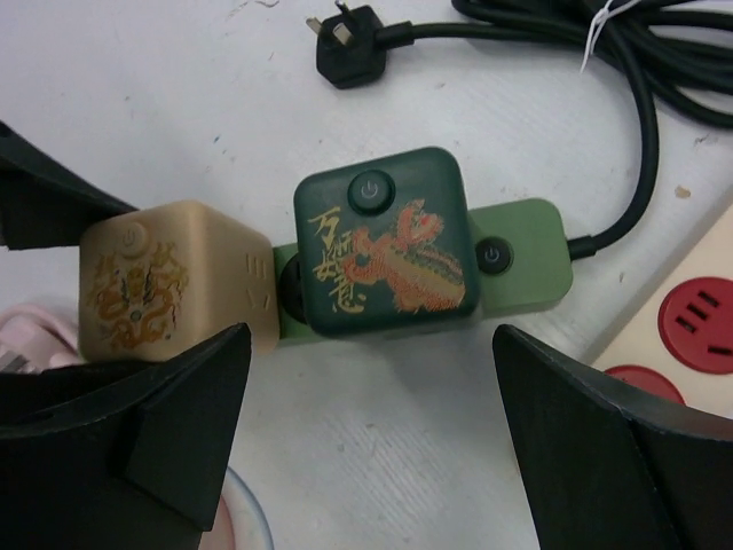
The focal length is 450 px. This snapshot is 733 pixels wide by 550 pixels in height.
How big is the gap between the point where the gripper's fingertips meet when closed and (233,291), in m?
0.058

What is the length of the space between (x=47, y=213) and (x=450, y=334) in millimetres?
172

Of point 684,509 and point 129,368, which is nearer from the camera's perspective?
point 684,509

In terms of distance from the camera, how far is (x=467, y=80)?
0.236 meters

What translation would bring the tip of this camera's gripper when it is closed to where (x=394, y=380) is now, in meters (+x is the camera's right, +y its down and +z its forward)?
(0.011, 0.031, 0.073)

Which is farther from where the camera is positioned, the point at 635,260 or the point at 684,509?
the point at 635,260

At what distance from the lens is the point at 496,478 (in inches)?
8.04

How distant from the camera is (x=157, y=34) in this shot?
0.965 ft

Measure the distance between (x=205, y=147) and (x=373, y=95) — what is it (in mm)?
107

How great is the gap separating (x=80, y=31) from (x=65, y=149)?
0.088m

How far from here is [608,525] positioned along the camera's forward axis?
78 millimetres

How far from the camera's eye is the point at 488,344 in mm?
214

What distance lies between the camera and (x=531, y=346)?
12.0cm

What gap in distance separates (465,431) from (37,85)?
14.41 inches

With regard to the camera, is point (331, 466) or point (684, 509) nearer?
point (684, 509)

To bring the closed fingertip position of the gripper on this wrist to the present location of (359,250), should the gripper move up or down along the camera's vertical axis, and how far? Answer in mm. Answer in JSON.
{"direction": "up", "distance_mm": 28}

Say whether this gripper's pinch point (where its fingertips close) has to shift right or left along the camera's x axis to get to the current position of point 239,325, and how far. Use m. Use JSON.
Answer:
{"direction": "left", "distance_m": 0.041}

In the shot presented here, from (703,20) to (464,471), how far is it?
0.236 m

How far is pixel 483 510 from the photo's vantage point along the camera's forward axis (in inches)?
8.02

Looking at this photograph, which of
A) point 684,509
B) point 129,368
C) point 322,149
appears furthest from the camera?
point 322,149

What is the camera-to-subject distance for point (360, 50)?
233 mm

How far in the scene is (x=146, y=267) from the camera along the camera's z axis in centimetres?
15.7

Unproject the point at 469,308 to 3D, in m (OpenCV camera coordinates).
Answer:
(0.027, 0.008, 0.128)

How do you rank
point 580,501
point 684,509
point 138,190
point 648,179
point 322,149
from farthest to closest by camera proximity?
point 138,190 > point 322,149 > point 648,179 > point 580,501 > point 684,509

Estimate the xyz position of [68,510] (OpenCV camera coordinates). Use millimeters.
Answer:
(-45, 33, 64)

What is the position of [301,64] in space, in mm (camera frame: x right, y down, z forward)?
(-43, -128, 263)

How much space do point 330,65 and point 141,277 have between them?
0.150m
